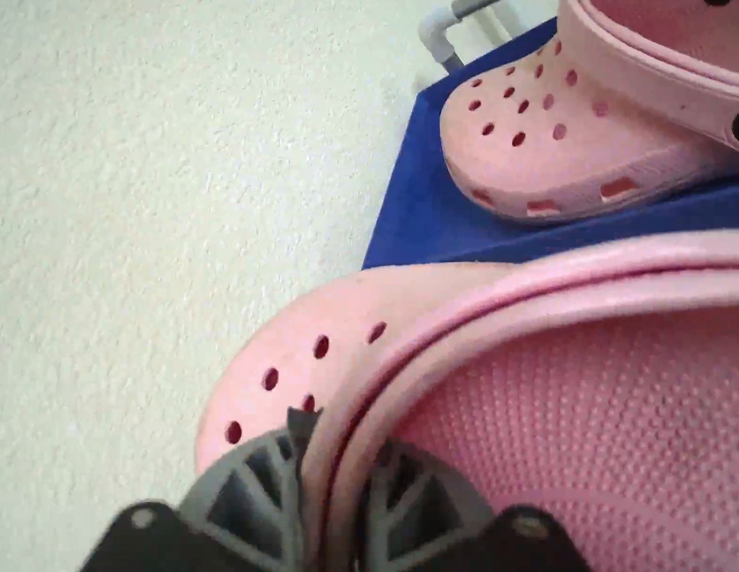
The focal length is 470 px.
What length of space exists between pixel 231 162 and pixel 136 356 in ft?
0.383

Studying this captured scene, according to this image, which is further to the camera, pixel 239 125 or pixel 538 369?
pixel 239 125

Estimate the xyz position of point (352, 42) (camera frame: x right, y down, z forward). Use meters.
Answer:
(-0.011, -0.177, 0.329)

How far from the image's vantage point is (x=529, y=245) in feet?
0.694

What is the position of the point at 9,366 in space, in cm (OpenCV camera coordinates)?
(-14.7, 3.2, 16.7)

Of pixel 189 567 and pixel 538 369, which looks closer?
pixel 189 567

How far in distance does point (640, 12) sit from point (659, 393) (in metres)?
0.200

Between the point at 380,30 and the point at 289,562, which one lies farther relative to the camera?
the point at 380,30

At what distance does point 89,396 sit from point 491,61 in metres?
0.318

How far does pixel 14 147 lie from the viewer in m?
0.174

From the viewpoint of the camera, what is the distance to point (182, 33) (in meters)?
0.235

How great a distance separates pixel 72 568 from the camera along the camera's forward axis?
17.4 centimetres

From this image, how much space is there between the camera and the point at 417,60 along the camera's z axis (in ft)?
1.260

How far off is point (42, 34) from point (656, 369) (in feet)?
0.858

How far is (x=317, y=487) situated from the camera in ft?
0.292

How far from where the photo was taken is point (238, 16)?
262 mm

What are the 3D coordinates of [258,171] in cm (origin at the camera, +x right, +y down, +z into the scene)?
(-6.3, -6.7, 26.3)

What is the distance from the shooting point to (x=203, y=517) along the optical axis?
7.6cm

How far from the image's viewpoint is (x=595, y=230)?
190mm

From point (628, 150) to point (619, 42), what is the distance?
4.5cm

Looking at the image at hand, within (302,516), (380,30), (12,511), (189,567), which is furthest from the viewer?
(380,30)

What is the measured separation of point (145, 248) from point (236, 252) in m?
0.050

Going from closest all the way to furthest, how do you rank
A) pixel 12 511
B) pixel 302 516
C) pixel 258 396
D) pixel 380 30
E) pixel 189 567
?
pixel 189 567, pixel 302 516, pixel 258 396, pixel 12 511, pixel 380 30
